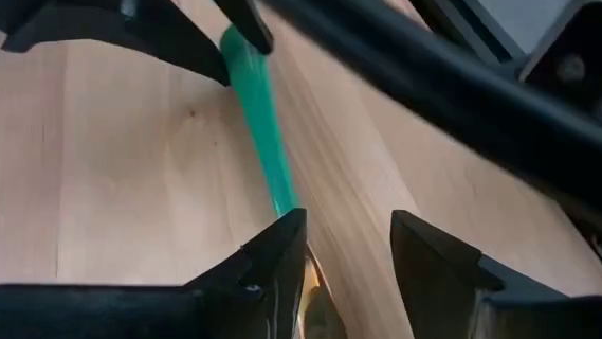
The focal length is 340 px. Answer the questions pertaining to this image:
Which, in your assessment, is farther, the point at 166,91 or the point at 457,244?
the point at 166,91

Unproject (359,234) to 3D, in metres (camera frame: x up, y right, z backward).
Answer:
(-0.025, 0.022, -0.130)

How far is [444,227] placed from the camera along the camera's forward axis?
12.6cm

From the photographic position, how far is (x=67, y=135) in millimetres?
175

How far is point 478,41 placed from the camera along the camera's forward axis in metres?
0.156

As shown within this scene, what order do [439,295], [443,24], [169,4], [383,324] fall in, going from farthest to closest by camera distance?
1. [443,24]
2. [169,4]
3. [383,324]
4. [439,295]

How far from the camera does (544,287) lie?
0.058 meters

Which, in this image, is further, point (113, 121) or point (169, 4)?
point (113, 121)

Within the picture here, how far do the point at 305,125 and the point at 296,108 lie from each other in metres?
0.010

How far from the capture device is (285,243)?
0.080m

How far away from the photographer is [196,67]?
14.2 cm

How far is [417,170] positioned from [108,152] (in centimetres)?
14.3

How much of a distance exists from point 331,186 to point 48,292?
11.1 cm

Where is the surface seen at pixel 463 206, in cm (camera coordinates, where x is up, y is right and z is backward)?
(-1.4, 6.2, -12.8)

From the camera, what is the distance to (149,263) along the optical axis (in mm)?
138

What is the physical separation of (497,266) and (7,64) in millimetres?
269

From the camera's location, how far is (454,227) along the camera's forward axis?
0.411 ft

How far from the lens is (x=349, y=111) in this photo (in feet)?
0.510

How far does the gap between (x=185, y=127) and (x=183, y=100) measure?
0.017 meters

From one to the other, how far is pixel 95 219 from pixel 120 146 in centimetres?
3.6

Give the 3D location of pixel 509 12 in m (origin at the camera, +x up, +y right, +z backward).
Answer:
(0.079, 0.104, -0.165)

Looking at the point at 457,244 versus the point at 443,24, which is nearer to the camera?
the point at 457,244

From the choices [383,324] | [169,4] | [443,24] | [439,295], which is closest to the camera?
[439,295]
